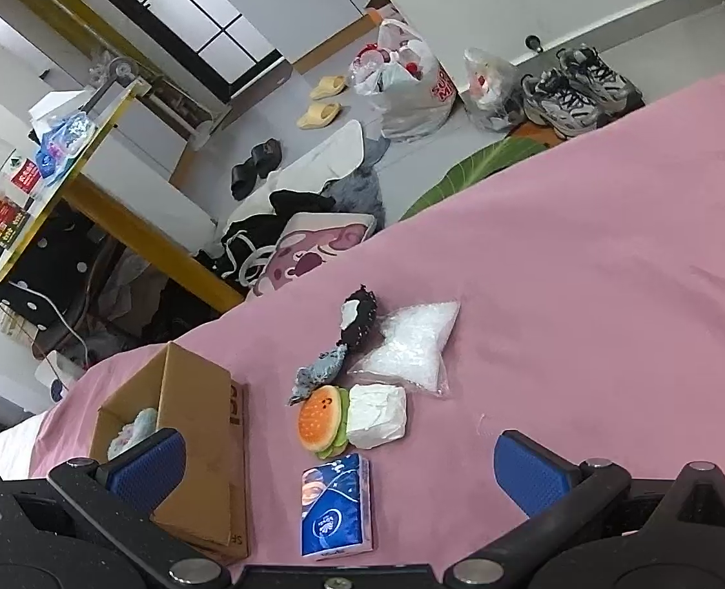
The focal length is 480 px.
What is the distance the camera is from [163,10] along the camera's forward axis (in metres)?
2.361

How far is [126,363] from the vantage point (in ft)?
2.148

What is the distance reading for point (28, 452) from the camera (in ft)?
2.524

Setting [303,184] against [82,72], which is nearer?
[303,184]

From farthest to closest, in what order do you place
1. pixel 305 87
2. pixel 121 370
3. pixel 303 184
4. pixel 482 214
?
pixel 305 87
pixel 303 184
pixel 121 370
pixel 482 214

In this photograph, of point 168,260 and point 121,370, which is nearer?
point 121,370

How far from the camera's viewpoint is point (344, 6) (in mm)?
2013

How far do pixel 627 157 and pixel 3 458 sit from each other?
1.293m

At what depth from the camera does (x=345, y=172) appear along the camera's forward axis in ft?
4.737

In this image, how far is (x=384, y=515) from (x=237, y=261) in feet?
3.631

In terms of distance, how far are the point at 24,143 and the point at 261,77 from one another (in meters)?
1.809

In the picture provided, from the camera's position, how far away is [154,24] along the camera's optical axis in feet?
7.933

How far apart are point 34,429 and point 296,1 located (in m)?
2.094

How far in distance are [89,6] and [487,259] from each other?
10.272ft

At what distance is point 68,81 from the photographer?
2.238m

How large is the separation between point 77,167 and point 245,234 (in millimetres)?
649

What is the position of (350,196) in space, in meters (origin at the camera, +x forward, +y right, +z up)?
(1.351, -0.033, 0.280)

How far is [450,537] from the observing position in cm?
25.2

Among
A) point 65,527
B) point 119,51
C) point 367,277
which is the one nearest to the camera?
point 65,527

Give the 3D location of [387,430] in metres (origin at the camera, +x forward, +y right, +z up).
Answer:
(0.314, 0.017, -0.091)

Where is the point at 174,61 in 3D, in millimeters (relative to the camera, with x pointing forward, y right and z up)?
(2601, -1153, 1480)

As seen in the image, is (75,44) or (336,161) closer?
(336,161)

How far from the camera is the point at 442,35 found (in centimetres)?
110.6
